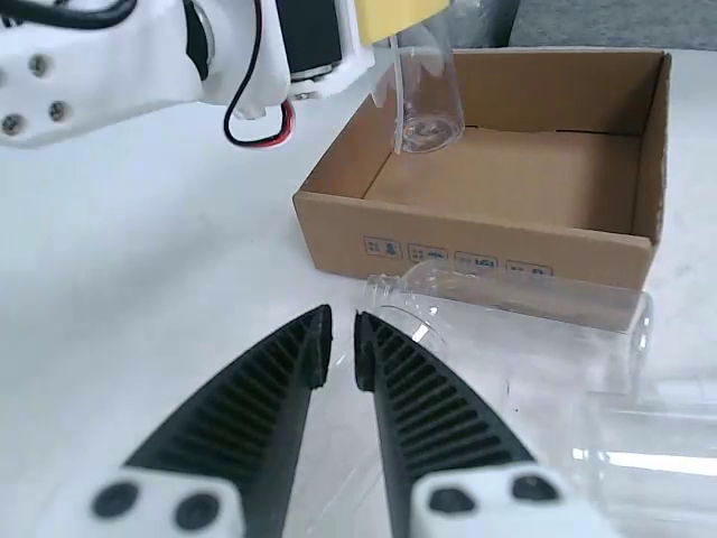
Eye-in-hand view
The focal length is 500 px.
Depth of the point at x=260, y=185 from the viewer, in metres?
Close to 0.352 metres.
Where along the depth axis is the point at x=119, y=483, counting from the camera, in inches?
About 2.9 inches.
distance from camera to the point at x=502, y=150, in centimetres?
About 32.8 centimetres from the camera.
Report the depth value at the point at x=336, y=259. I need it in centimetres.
25.7 centimetres from the camera.
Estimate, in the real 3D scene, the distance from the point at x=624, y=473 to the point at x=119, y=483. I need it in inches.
Around 6.6 inches, point to point.
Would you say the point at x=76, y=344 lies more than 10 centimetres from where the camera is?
Yes
